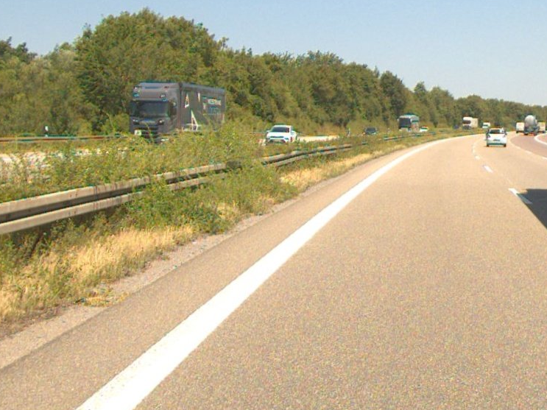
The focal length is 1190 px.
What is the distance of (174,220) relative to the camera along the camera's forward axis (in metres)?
17.0

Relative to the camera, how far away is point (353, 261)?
13612mm

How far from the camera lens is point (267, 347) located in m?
8.36

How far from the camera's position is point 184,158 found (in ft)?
65.6

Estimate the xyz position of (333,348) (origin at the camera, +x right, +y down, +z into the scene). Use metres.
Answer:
(0.42, 0.94, 8.33)

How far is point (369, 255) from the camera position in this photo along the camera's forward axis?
1418cm

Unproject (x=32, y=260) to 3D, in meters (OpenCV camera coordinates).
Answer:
(-2.45, 0.52, 12.79)

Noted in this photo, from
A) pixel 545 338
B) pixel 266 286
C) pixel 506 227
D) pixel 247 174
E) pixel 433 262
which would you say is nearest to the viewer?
pixel 545 338

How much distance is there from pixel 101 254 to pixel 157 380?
5.02 meters

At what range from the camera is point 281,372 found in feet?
24.9

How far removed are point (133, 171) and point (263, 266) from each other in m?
4.00

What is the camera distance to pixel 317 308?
10.1 m

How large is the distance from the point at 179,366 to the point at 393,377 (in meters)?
1.36

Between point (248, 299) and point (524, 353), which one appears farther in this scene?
point (248, 299)

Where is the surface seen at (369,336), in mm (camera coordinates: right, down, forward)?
(700, 905, 8706)

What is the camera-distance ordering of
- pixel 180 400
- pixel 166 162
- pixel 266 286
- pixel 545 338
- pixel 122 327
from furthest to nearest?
pixel 166 162, pixel 266 286, pixel 122 327, pixel 545 338, pixel 180 400

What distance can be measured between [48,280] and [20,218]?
1672 mm

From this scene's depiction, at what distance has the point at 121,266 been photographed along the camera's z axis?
1266 cm

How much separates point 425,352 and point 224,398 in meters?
1.78

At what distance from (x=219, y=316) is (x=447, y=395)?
356 cm

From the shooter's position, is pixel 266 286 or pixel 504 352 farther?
pixel 266 286

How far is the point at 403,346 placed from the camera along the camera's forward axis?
834 cm

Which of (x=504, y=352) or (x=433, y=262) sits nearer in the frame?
(x=504, y=352)
